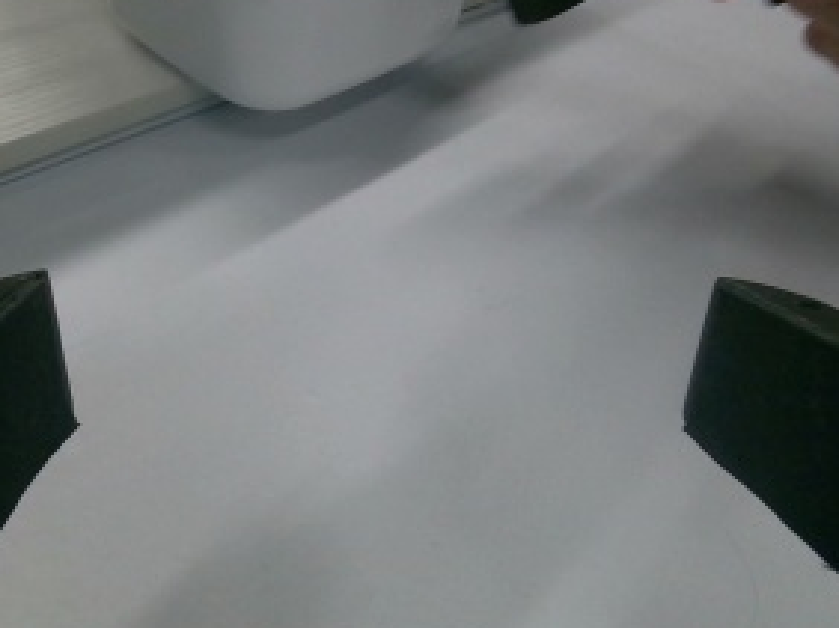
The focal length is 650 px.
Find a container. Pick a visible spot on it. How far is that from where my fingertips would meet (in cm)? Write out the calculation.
Where the fingertips would meet: at (362, 284), depth ≈ 10.8 cm
Container: at (299, 16), depth ≈ 19.4 cm
Ahead = object depth − fingertip depth = 19.4 − 10.8 = 8.6 cm
Right of the fingertips ≈ -1.5 cm
Down from the fingertips ≈ -8.5 cm
Distance = √(ahead² + right² + down²) = √(8.6² + (-1.5)² + (-8.5)²) = 12.2 cm
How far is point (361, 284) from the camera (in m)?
0.199
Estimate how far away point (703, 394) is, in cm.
9.4
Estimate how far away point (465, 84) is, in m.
0.285
